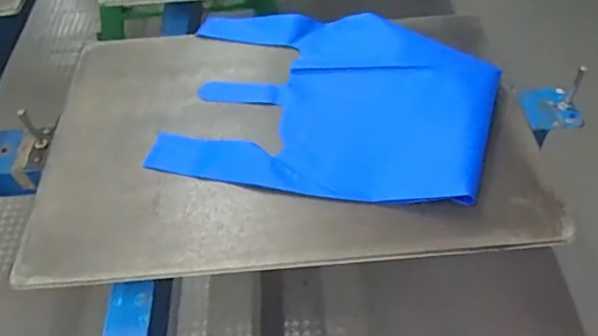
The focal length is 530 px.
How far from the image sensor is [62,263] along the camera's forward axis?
0.569 meters

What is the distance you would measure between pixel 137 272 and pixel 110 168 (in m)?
0.145

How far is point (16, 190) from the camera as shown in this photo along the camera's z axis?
0.690m

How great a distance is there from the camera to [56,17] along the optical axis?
7.205 ft

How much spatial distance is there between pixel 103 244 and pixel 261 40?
0.381 metres

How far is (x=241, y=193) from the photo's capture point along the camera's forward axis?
0.613m

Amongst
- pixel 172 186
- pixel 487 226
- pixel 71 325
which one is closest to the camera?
pixel 487 226

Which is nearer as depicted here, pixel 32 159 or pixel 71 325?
pixel 32 159

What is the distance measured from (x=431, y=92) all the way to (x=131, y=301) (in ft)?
1.446

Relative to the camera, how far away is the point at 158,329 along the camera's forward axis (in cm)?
58.9

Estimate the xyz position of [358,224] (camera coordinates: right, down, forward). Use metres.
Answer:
(0.065, 0.063, 0.584)

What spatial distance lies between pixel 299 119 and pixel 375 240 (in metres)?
0.199

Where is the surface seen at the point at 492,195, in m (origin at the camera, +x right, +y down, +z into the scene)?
(0.218, 0.031, 0.591)

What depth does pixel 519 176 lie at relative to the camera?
61.2cm

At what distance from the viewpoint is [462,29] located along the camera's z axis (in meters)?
0.806

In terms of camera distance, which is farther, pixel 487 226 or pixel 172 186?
pixel 172 186

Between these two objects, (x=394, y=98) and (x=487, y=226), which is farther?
(x=394, y=98)

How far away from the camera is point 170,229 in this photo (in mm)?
597

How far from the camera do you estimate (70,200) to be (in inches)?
23.55

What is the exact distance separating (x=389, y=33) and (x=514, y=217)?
0.312 metres

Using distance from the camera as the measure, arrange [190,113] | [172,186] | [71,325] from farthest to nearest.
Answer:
1. [71,325]
2. [190,113]
3. [172,186]

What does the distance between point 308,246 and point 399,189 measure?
0.123 metres

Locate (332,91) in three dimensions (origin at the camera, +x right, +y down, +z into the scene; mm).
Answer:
(45, -103, 707)
